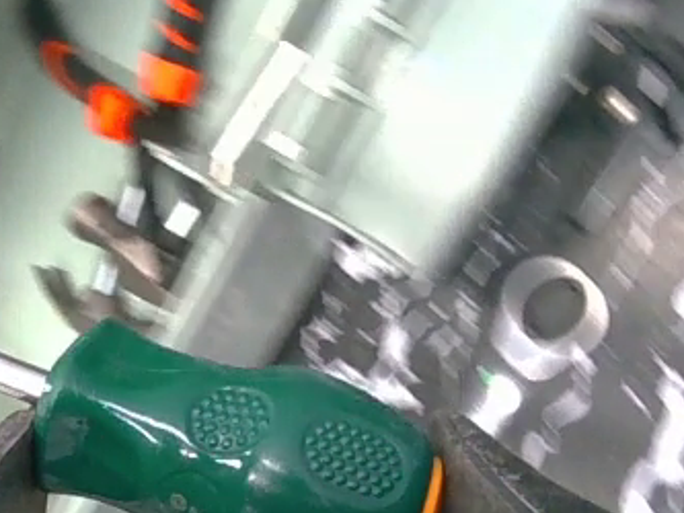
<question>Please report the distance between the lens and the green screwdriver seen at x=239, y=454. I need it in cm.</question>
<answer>12.2 centimeters</answer>
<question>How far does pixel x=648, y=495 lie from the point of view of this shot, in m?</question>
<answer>0.305 meters</answer>
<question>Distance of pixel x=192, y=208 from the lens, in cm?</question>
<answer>35.4 centimeters</answer>
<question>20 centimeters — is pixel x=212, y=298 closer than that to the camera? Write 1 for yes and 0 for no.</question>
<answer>0</answer>
